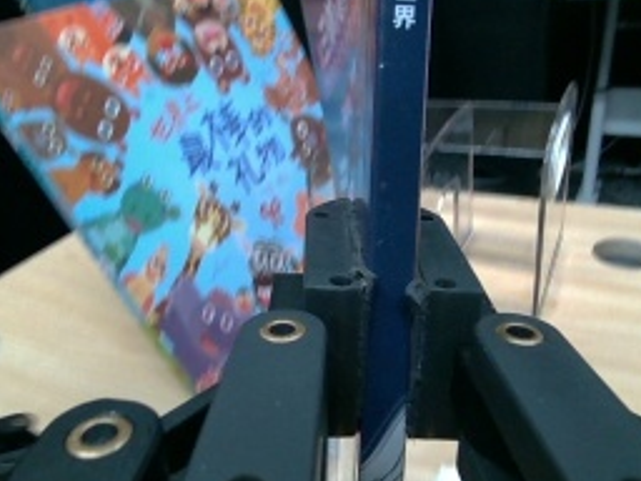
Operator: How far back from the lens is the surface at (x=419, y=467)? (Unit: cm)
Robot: 30.1 centimeters
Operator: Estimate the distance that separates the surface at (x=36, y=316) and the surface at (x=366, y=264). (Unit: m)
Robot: 0.472 meters
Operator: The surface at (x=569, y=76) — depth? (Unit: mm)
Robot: 1676 millimeters
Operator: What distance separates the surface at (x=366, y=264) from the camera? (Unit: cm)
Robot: 8.4 centimeters
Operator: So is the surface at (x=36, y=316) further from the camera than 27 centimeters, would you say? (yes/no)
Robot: yes
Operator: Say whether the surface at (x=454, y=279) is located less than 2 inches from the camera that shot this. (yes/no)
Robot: no
